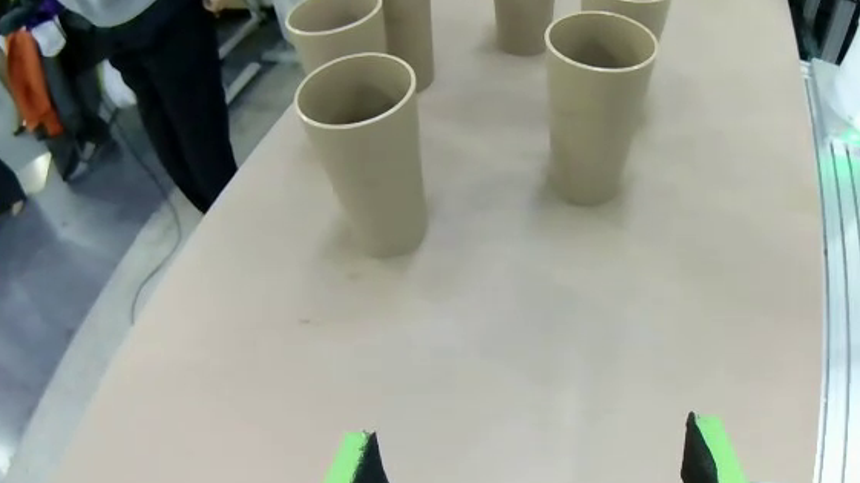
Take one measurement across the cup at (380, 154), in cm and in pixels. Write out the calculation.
Physical size ≈ 7.2 cm
Edge pixels: (322, 159), (419, 151)
Apparent size = √((419 - 322)² + (159 - 151)²) = 97 px
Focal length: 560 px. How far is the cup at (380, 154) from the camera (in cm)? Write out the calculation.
Depth = focal length × physical size / apparent size = 560 × 7.2 / 97 = 41.6 cm
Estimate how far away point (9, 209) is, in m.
1.874
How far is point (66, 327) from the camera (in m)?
1.519
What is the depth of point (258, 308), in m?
0.459
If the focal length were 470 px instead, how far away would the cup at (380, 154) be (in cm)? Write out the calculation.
Depth = focal length × physical size / apparent size = 470 × 7.2 / 97 = 34.9 cm
